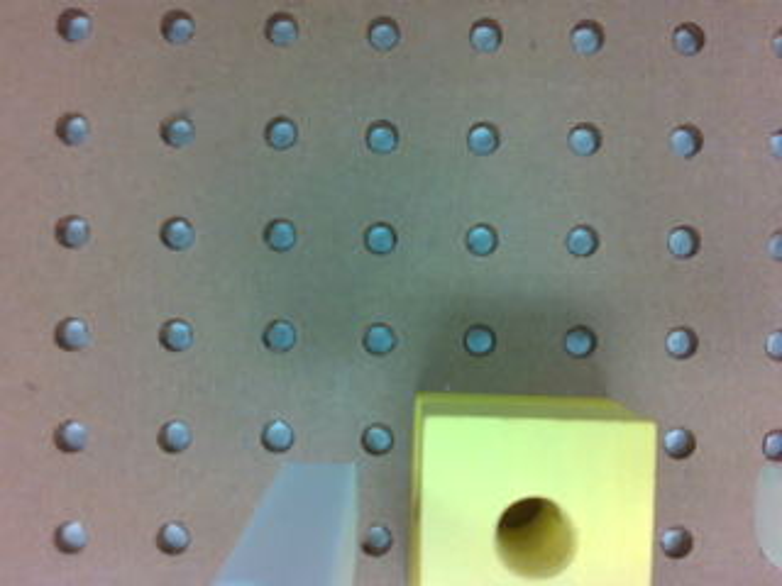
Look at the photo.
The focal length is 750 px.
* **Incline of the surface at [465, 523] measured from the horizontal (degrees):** 0
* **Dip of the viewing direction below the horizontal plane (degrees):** 88
